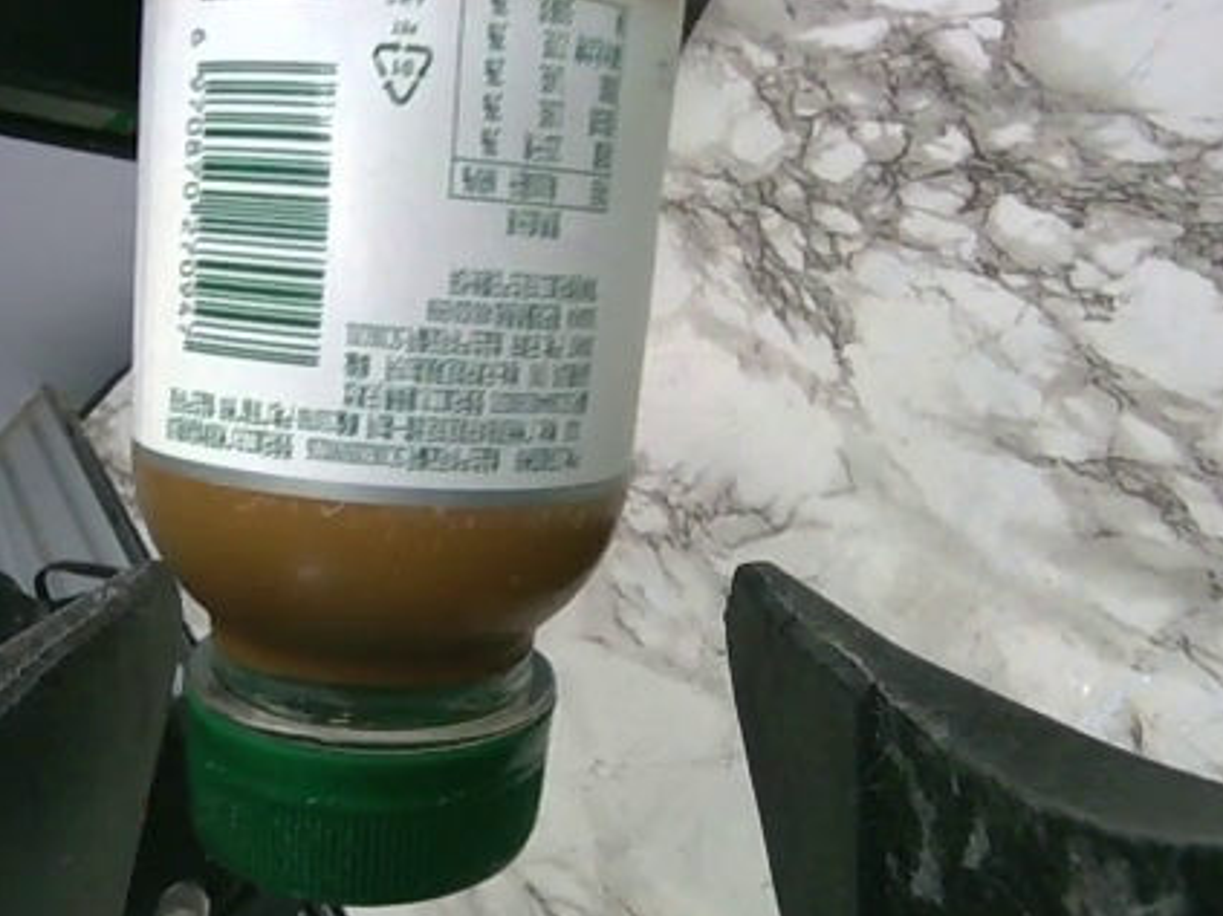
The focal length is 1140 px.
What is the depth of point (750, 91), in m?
0.526
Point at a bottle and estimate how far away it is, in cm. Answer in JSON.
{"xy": [414, 1], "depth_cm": 9.6}
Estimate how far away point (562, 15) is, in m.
0.099
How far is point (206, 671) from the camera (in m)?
0.119
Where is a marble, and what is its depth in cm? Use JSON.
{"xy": [1033, 327], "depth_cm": 40.0}
